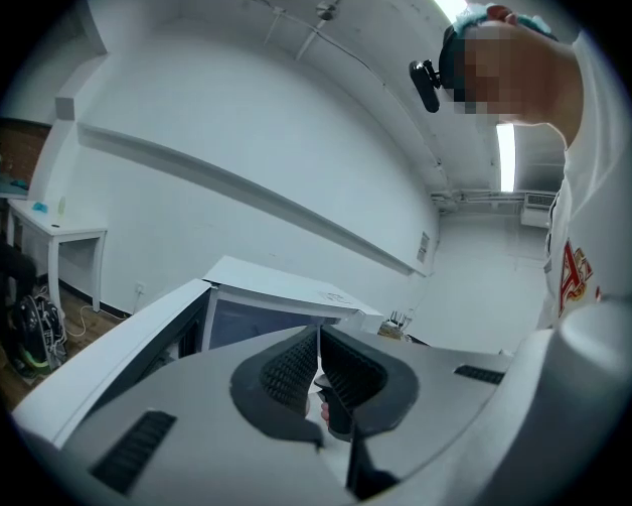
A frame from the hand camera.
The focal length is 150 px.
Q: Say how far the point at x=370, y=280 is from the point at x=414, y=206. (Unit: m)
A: ~1.46 m.
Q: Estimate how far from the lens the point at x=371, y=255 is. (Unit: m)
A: ~2.03 m.
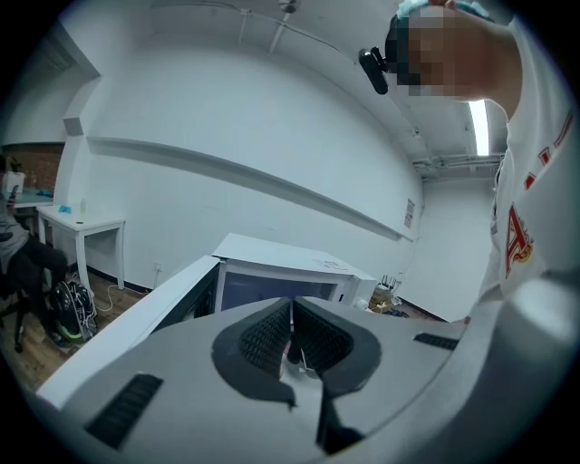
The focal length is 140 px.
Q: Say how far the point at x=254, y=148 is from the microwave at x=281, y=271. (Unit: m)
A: ~1.18 m.
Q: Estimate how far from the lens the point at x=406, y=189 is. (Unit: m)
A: ~2.10 m.
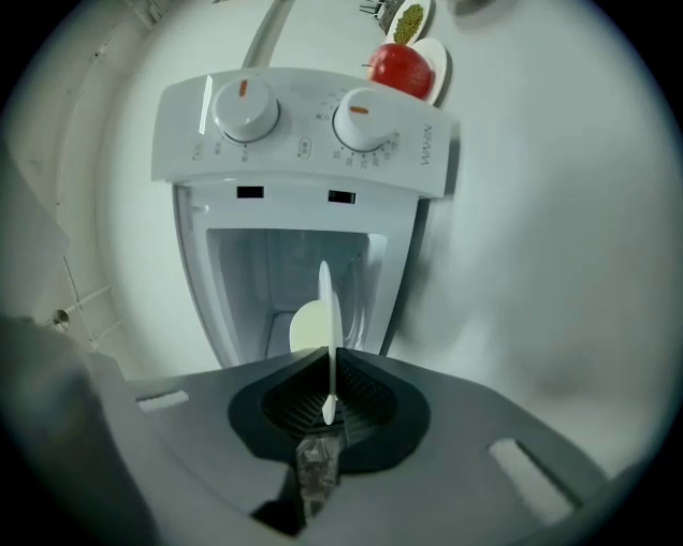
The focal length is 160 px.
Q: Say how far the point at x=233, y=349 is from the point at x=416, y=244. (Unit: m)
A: ~0.28 m.
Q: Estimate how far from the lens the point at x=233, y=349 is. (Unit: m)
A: ~0.18 m.
